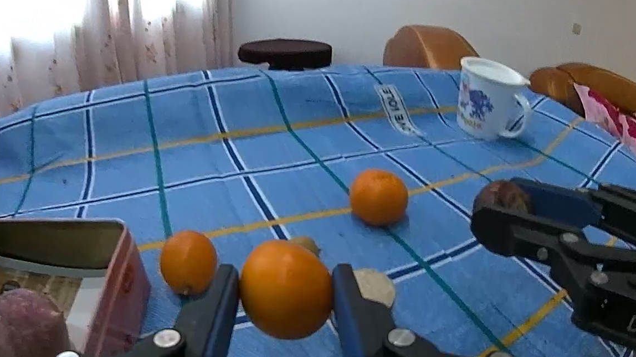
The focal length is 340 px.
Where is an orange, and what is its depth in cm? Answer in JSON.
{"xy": [286, 295], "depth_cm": 10.7}
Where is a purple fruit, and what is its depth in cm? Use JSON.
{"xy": [24, 328], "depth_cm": 11.5}
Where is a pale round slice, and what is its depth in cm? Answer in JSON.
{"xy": [375, 285], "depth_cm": 16.8}
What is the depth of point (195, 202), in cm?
27.9
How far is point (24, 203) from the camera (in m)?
0.269
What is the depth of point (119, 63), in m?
1.283
